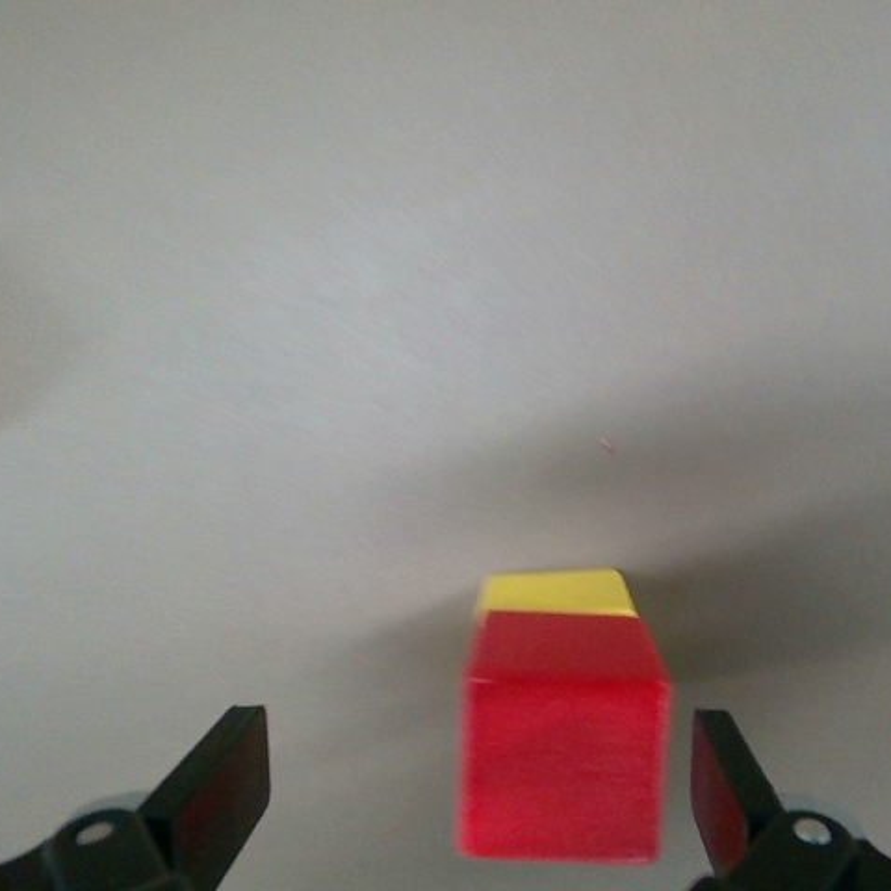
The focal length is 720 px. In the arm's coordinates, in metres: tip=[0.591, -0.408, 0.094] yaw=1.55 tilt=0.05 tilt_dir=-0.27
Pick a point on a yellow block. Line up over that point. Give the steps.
Yellow block: pixel (557, 591)
Going straight down, the gripper lands at: (483, 718)
Error right in the picture: about 0.020 m
Error up in the picture: about 0.003 m
Picture right, in the arm's axes = (cos(yaw), sin(yaw)) = (cos(1.55), sin(1.55)) = (0.021, 1.000)
Picture up, in the arm's axes = (-sin(yaw), cos(yaw)) = (-1.000, 0.021)
Move = error right * picture right + error up * picture up = 0.020 * (0.021, 1.000) + 0.003 * (-1.000, 0.021) = (-0.003, 0.020) m
New position = tip + move = (0.591, -0.408) + (-0.003, 0.020) = (0.588, -0.388) m
Distance to move = sqrt((-0.003)^2 + 0.020^2) = 0.02022 m
Lined up to begin with (within 0.02 m)? 0.02022 >= 0.02, so no
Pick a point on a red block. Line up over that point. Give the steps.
Red block: pixel (563, 752)
Going straight down, the gripper lands at: (483, 718)
Error right in the picture: about 0.018 m
Error up in the picture: about -0.009 m
Picture right, in the arm's axes = (cos(yaw), sin(yaw)) = (cos(1.55), sin(1.55)) = (0.021, 1.000)
Picture up, in the arm's axes = (-sin(yaw), cos(yaw)) = (-1.000, 0.021)
Move = error right * picture right + error up * picture up = 0.018 * (0.021, 1.000) + (-0.009) * (-1.000, 0.021) = (0.009, 0.018) m
New position = tip + move = (0.591, -0.408) + (0.009, 0.018) = (0.600, -0.390) m
Distance to move = sqrt(0.009^2 + 0.018^2) = 0.02012 m
Lined up to begin with (within 0.02 m)? 0.02012 >= 0.02, so no
